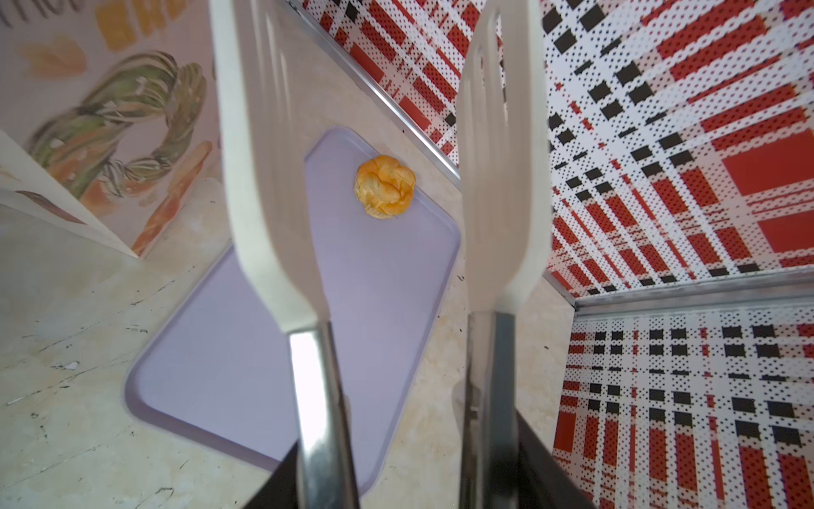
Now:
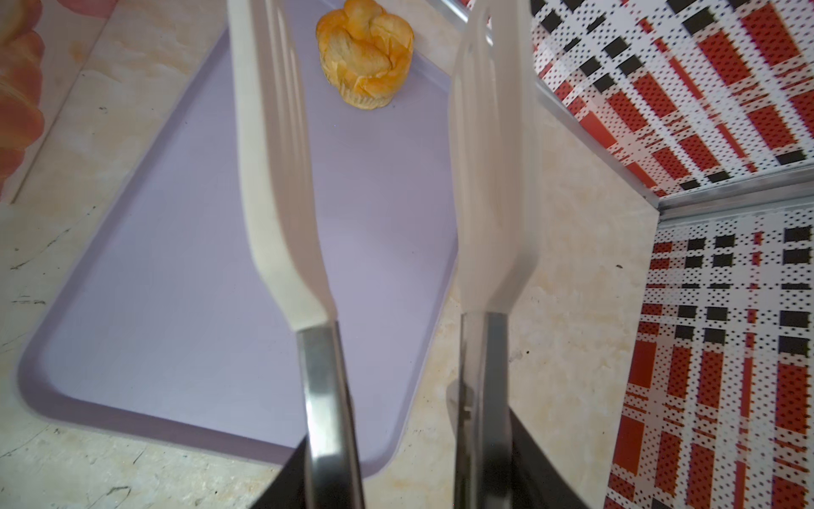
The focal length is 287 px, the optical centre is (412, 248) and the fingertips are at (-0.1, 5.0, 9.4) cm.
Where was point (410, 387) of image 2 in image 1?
[391, 427]
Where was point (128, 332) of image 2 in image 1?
[199, 360]
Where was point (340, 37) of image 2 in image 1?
[373, 179]
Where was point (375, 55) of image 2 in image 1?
[392, 190]
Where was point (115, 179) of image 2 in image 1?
[212, 249]
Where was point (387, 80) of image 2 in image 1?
[398, 206]
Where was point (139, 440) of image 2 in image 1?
[191, 446]
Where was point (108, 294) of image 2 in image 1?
[192, 330]
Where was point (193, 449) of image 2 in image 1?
[230, 458]
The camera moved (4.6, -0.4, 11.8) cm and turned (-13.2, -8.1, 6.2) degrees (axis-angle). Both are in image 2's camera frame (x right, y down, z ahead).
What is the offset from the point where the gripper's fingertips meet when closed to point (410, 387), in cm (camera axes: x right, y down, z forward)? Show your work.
Match in image 1: (391, 427)
Lens distortion: small, but non-square pixels can throw off triangulation
Depth by eye ≈ 27.1 cm
Right of the camera ≈ -0.2 cm
Down from the camera ≈ 12.4 cm
From the fingertips = (right, down, depth) − fingertips = (-0.2, 12.4, 27.1) − (-0.1, 5.0, 9.4) = (-0.1, 7.4, 17.7) cm
Is that point where the fingertips would close? no
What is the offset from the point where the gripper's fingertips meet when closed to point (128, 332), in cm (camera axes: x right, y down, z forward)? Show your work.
Match in image 1: (199, 360)
Lens distortion: small
Without the rotation = (199, 360) rotated by (13.2, 8.1, -6.2) degrees = (275, 300)
Disparity in x = 275 − 128 = 147 px
Pixels from centre = 275 − 412 = -137 px
Depth = (focal length × move right − pixels from centre × move ahead) ÷ disparity = (287 × 4.6 − (-137) × 11.8) ÷ 147 = (1320.2 − (-1616.6)) ÷ 147 = 2936.8 ÷ 147 = 20.0 cm
Right of the camera ≈ -20.0 cm
Down from the camera ≈ 5.5 cm
From the fingertips = (right, down, depth) − fingertips = (-20.0, 5.5, 20.0) − (-0.1, 5.0, 9.4) = (-19.9, 0.5, 10.6) cm
Is that point where the fingertips would close? no
